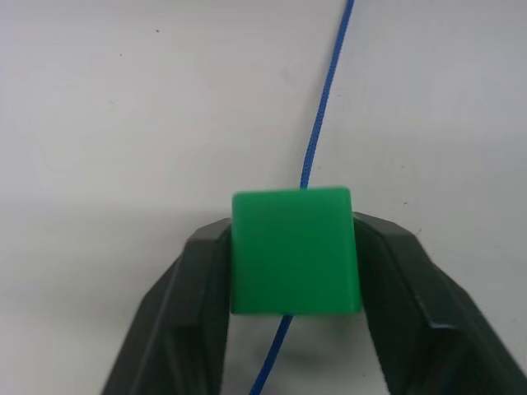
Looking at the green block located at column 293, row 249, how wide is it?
roughly 3.1cm

